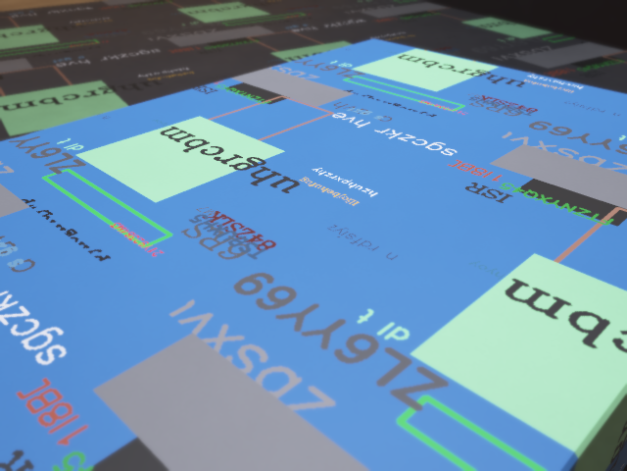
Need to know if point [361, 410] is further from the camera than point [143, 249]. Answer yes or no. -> no
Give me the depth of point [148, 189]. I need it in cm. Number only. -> 17.7
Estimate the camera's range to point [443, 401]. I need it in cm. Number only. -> 10.7
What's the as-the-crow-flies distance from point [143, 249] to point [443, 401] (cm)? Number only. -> 8.1
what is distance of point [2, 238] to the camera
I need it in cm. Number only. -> 15.4
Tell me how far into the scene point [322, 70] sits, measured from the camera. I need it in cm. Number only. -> 27.8
